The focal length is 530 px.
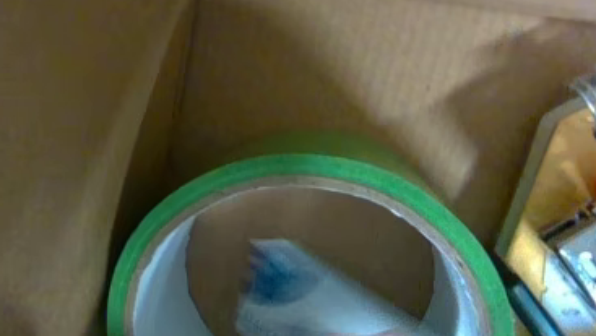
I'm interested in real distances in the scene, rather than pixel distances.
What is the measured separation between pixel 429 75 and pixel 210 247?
80mm

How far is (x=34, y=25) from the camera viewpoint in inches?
2.79

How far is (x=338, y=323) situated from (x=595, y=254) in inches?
2.61

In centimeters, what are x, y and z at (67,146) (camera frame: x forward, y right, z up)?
(8.8, -4.0, 0.4)

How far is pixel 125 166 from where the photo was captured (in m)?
0.119

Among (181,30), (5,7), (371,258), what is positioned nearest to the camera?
(5,7)

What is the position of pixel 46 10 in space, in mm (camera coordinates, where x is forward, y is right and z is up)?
(73, -36, 23)

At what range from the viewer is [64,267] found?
0.096 meters

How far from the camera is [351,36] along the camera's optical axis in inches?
5.93

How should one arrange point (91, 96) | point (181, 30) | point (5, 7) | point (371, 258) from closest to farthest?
point (5, 7) < point (91, 96) < point (181, 30) < point (371, 258)

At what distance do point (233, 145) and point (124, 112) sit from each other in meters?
0.049

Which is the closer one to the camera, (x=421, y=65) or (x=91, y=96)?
(x=91, y=96)

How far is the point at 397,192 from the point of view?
10.9 cm

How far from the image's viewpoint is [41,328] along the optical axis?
0.298ft

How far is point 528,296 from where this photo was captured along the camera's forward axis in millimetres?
138

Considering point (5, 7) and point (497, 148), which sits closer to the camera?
point (5, 7)

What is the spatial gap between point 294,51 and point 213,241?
0.202 ft

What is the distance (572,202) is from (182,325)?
107 millimetres

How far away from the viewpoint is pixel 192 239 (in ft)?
0.533

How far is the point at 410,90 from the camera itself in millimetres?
152

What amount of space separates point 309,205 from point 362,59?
44mm

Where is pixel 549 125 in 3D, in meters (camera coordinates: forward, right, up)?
(0.142, 0.061, 0.010)

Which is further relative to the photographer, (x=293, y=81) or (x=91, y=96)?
(x=293, y=81)
